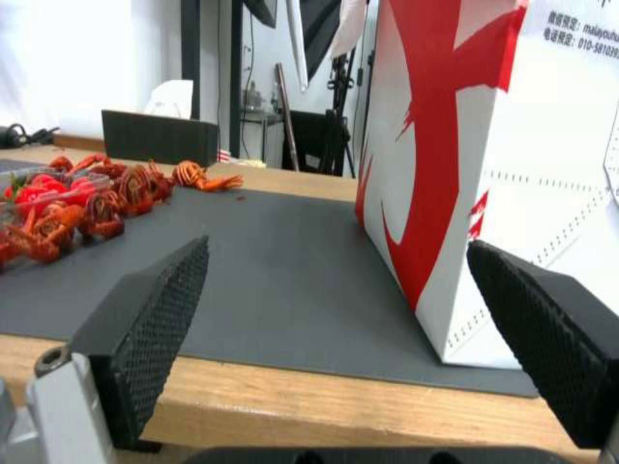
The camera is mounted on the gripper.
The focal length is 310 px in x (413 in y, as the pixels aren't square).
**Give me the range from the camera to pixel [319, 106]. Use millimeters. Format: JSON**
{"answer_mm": 2757}

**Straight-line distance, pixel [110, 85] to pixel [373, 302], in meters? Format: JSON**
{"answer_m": 0.774}

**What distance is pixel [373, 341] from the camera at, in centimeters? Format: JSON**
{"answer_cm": 22.2}

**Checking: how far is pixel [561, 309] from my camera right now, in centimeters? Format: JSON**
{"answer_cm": 7.7}

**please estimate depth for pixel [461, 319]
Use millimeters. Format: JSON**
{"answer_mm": 196}

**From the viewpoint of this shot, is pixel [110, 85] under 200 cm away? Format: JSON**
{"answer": true}

